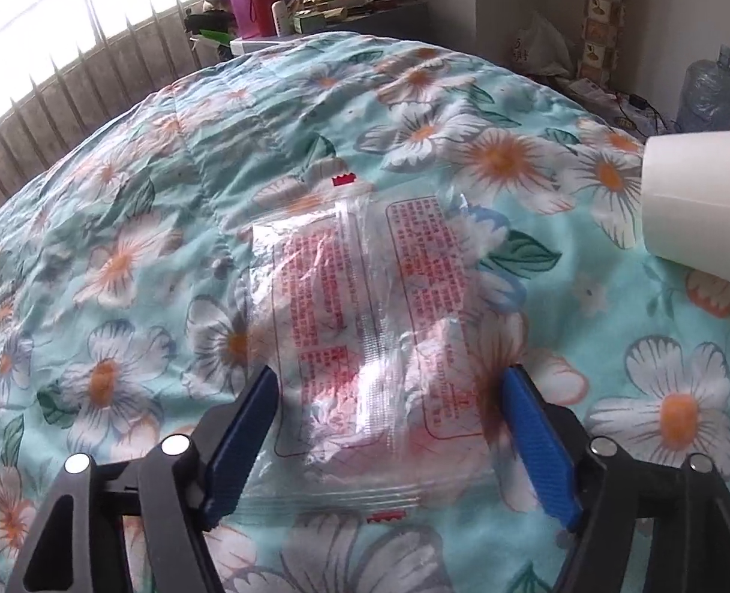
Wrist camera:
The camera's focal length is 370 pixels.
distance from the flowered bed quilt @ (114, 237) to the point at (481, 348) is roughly 0.202 m
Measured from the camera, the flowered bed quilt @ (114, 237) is 0.179 m away.
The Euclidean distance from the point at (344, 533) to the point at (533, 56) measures 1.531 m.
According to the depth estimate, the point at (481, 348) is 0.115 m from the camera.
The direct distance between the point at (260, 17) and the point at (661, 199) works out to 1.088 m.
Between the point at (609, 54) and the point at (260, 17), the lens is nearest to the point at (260, 17).
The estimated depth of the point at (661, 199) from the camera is 0.101 m.
